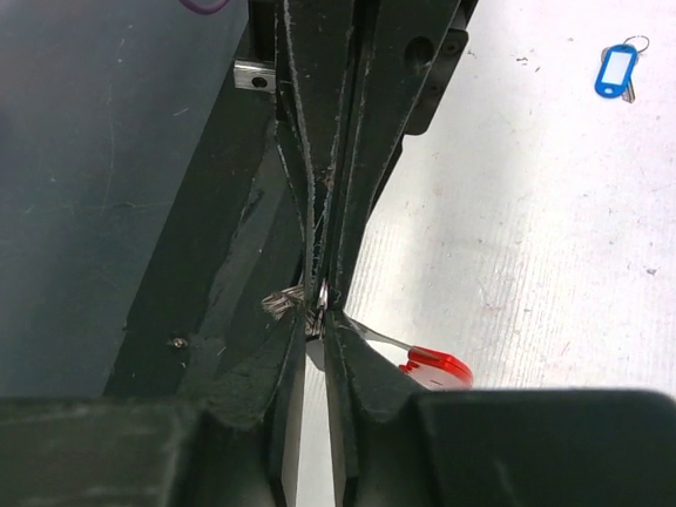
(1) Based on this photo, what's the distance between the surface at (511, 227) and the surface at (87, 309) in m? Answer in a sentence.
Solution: A straight line from the surface at (511, 227) to the surface at (87, 309) would be 0.360 meters long.
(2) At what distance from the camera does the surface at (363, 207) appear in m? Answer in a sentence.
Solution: The z-distance from the camera to the surface at (363, 207) is 0.137 meters.
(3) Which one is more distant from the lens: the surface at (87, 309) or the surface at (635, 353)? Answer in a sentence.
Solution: From the camera's viewpoint, the farther of the surface at (87, 309) and the surface at (635, 353) is the surface at (87, 309).
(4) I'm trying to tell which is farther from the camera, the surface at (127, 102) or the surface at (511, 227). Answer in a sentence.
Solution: Between the surface at (127, 102) and the surface at (511, 227), the object deeper in the scene is the surface at (127, 102).
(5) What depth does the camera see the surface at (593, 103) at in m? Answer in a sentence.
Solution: Seen from the camera, the surface at (593, 103) lies at a depth of 0.370 meters.
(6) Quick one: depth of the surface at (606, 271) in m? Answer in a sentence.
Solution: In this image, the depth of the surface at (606, 271) is roughly 0.326 meters.
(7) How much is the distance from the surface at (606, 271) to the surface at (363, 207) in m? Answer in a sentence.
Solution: In the real scene, the surface at (606, 271) and the surface at (363, 207) are separated by 0.263 meters, point to point.
